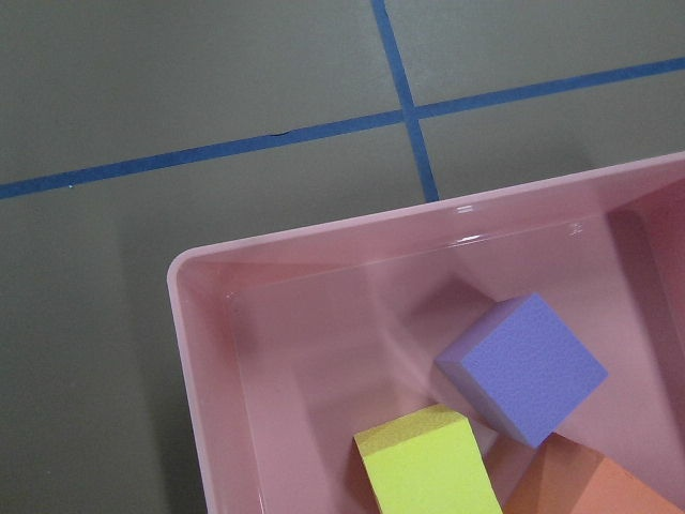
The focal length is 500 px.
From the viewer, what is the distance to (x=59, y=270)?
332mm

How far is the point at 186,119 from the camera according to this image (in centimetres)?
35.5

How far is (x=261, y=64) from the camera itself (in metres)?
0.366

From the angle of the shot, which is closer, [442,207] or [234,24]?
[442,207]

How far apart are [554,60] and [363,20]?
0.151 metres

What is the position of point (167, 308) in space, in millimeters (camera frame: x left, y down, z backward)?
(117, 33, -333)

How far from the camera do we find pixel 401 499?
0.860 ft

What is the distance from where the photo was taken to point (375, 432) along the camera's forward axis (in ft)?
1.032

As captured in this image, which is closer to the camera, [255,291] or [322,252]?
[322,252]

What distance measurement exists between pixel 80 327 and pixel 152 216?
0.283 ft

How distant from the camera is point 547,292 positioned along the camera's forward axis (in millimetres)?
349

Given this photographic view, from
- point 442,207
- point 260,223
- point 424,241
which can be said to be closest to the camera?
point 442,207

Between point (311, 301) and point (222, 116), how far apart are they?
14.8 cm

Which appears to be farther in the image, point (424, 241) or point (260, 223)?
point (260, 223)

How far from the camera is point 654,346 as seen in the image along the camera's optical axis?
0.348 meters

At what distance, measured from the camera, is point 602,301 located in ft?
1.150

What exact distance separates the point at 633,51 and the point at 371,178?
0.234 metres

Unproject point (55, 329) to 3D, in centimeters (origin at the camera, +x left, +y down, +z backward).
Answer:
(18.9, 4.6, -32.6)

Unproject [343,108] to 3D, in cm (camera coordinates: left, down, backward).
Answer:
(0.0, -11.0, -36.4)

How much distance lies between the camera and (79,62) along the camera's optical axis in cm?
35.6

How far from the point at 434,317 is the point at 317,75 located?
0.195 metres

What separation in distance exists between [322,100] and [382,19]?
3.19 inches

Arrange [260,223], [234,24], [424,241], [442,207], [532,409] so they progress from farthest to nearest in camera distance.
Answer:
[234,24], [260,223], [424,241], [532,409], [442,207]
